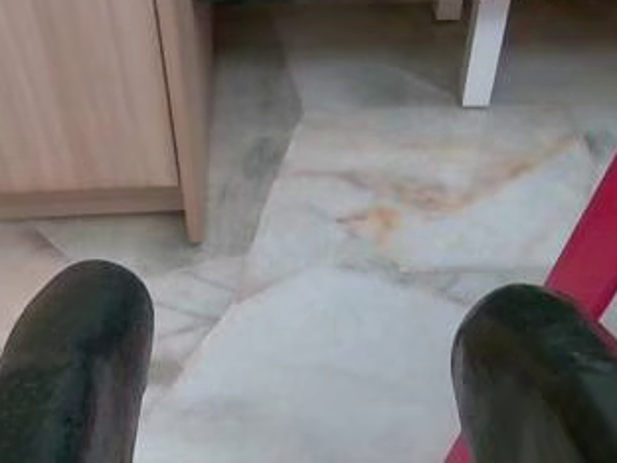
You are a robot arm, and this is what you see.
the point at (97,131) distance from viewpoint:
81.9 centimeters.
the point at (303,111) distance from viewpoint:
114.2 centimeters.
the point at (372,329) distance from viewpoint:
85.0 centimeters.
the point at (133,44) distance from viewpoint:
75.5 centimeters.
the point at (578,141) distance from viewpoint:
109.2 centimeters.
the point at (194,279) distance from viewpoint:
90.0 centimeters.
